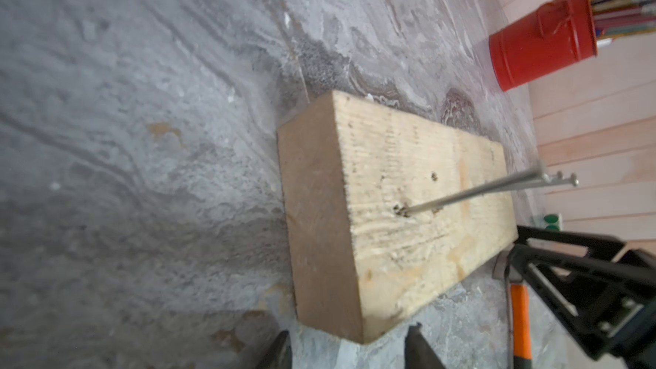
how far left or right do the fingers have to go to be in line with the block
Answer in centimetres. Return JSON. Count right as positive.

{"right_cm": 0.6}

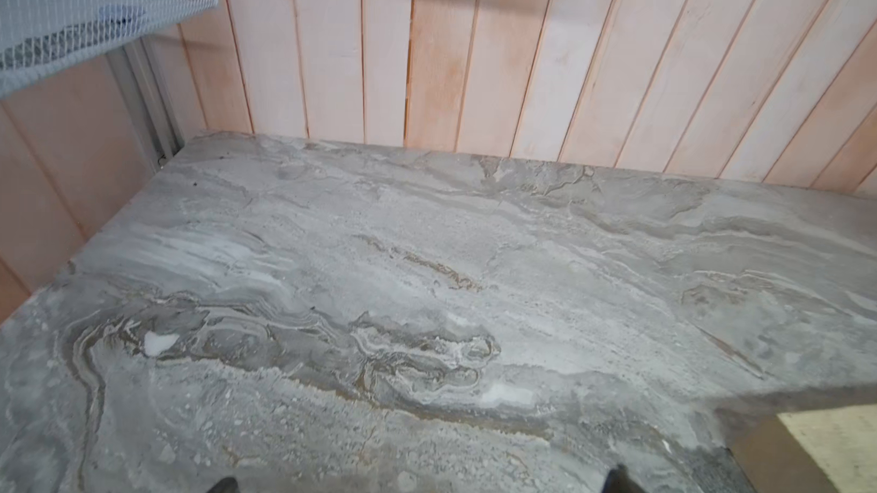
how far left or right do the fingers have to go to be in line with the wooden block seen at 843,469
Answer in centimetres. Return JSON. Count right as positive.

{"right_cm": 20.7}

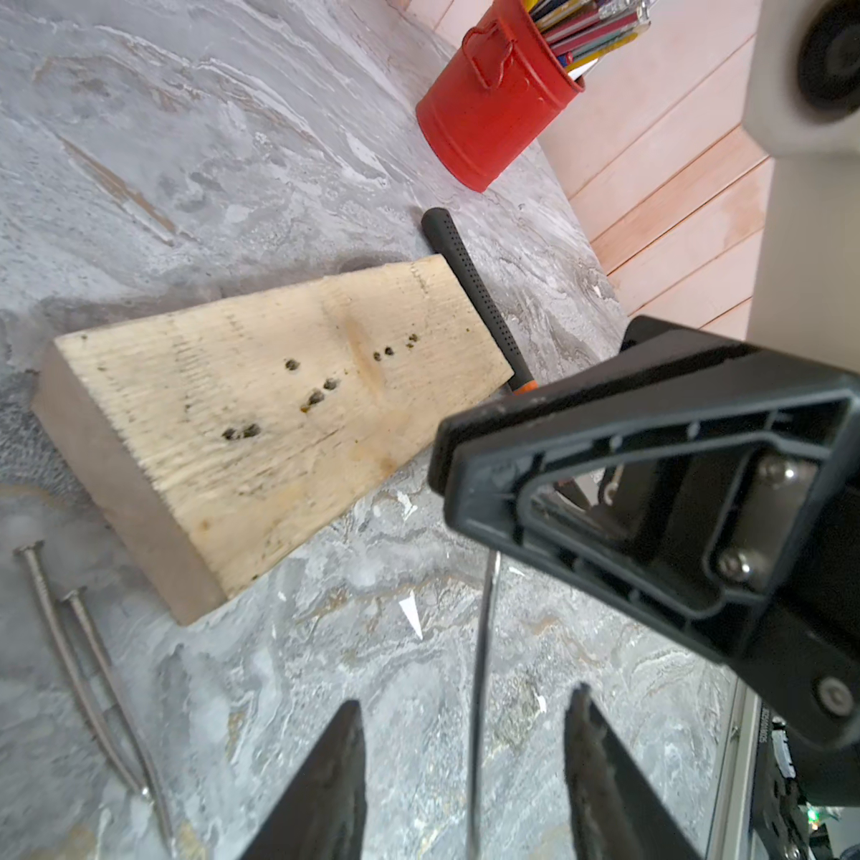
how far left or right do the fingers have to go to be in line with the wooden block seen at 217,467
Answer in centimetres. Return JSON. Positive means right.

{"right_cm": -7.2}

